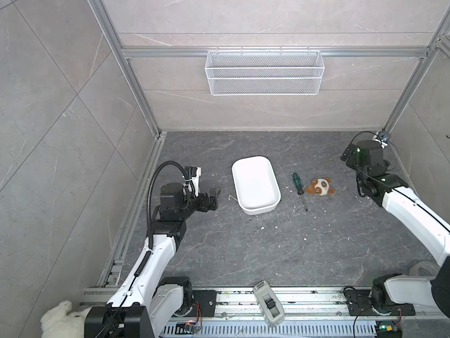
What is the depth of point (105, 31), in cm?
84.7
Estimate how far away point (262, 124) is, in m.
1.251
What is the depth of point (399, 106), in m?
1.132
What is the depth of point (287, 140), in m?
1.193
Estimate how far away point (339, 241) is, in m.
0.878
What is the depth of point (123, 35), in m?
0.897
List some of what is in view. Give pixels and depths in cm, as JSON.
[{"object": "white wire mesh basket", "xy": [226, 75], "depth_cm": 90.0}, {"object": "white plastic bin", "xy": [258, 189], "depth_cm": 101.3}, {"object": "grey handheld controller", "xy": [268, 300], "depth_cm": 71.8}]
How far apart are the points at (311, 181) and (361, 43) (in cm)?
57.6
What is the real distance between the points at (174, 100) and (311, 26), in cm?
67.3
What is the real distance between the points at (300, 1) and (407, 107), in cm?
70.1
